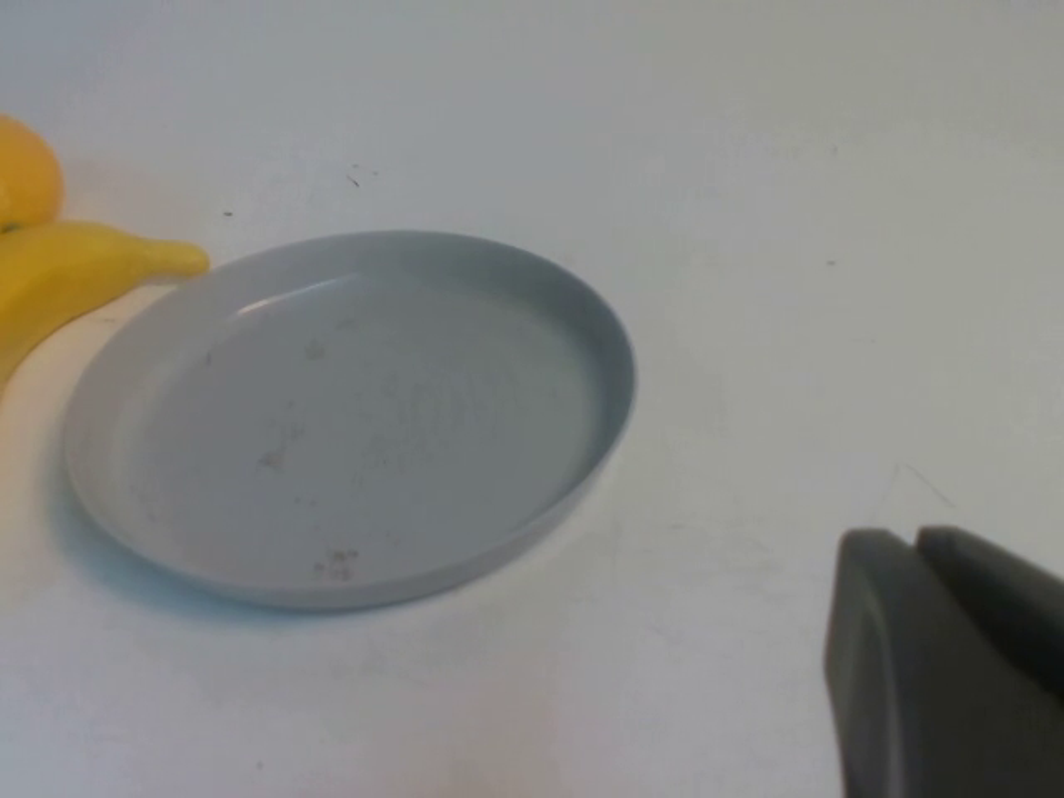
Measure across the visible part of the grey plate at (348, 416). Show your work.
Physical size ~ 18.0 cm
Edges: (66, 469), (633, 375)
Size in the image = sqrt((633 - 66)**2 + (469 - 375)**2) = 575 px
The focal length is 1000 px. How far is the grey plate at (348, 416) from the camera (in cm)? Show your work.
Distance from the camera = focal length * physical size / size in the image = 1000 * 18.0 / 575 = 31.3 cm
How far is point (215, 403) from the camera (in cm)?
34.3
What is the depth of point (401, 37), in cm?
59.4
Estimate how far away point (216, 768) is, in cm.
24.4
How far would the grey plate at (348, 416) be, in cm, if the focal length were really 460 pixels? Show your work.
Distance from the camera = focal length * physical size / size in the image = 460 * 18.0 / 575 = 14.4 cm
